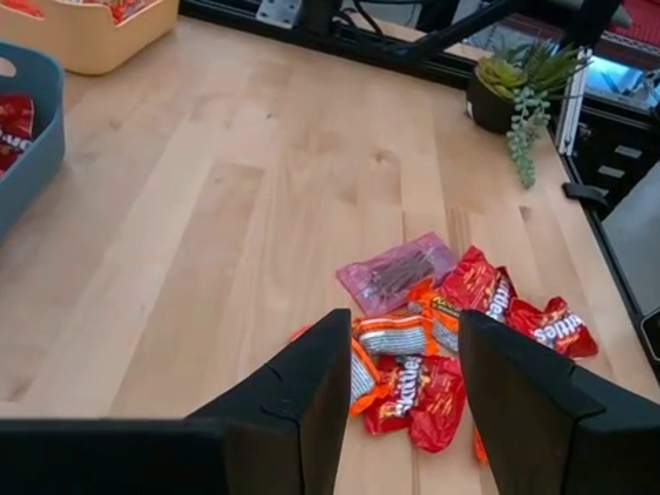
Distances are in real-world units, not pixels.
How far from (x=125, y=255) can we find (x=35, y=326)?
75mm

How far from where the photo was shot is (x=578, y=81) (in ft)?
1.907

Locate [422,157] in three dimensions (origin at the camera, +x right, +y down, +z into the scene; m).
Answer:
(0.110, -0.105, 0.516)

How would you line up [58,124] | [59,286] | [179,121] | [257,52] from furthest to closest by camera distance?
[257,52] → [179,121] → [58,124] → [59,286]

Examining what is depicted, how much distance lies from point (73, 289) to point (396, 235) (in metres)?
0.262

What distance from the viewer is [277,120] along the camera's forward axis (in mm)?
507

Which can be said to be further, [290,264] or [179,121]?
[179,121]

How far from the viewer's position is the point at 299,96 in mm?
548

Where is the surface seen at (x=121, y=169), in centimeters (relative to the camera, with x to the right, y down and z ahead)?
(-18.1, -6.8, 40.8)

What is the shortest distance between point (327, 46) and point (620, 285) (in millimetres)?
487

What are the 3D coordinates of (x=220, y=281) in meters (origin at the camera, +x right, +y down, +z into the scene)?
(-0.082, 0.026, 0.349)

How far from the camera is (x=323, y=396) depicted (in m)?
0.070

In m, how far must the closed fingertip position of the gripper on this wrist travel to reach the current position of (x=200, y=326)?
0.242

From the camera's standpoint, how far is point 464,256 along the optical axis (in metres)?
0.406

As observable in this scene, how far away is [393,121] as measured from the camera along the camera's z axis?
0.557m

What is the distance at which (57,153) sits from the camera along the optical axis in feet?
1.230

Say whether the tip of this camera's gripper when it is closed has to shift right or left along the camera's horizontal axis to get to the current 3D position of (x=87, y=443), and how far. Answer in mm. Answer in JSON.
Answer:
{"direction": "left", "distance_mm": 39}

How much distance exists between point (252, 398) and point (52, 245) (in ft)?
1.110

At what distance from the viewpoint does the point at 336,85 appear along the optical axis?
58.5cm

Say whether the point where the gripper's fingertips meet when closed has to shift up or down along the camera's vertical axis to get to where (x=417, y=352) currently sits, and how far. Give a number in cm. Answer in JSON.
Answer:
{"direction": "down", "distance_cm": 5.6}

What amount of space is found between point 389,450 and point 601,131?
2.118ft

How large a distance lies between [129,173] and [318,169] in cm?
17.2

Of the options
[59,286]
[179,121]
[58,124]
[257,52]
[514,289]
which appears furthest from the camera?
[257,52]

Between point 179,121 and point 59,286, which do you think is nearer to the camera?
point 59,286

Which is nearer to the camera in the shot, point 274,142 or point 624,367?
point 624,367

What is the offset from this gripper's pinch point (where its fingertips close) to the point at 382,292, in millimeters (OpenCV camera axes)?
(24, 17, 261)

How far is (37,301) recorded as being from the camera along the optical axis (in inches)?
12.25
